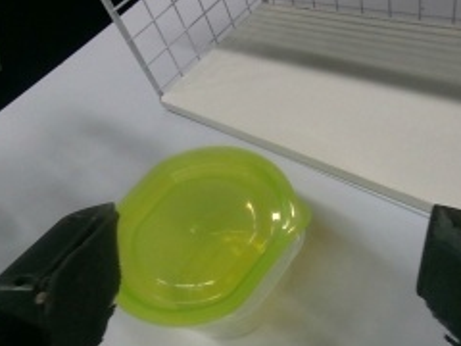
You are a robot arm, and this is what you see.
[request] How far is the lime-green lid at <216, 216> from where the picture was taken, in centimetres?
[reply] 21.8 cm
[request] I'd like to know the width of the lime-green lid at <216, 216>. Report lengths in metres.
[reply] 0.100 m
